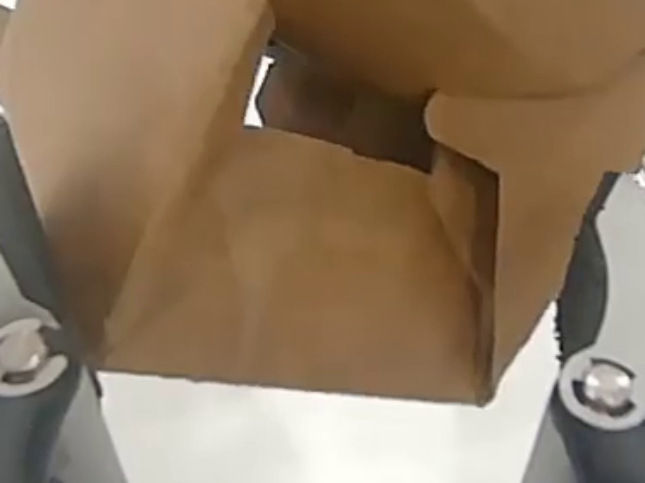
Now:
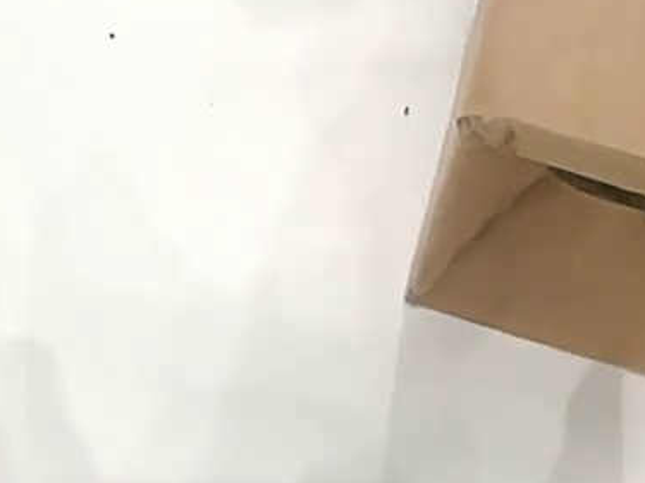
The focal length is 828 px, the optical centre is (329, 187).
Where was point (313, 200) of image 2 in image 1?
out of view
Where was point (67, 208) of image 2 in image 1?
out of view
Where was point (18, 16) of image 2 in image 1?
out of view
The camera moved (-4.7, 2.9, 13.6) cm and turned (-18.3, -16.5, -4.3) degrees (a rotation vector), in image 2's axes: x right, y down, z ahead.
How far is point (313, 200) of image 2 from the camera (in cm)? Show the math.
Same point in image 1: out of view, so can't triangulate
Estimated depth ~ 19.6 cm
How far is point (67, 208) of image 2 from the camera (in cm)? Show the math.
Same point in image 1: out of view, so can't triangulate
Estimated depth ~ 18.8 cm
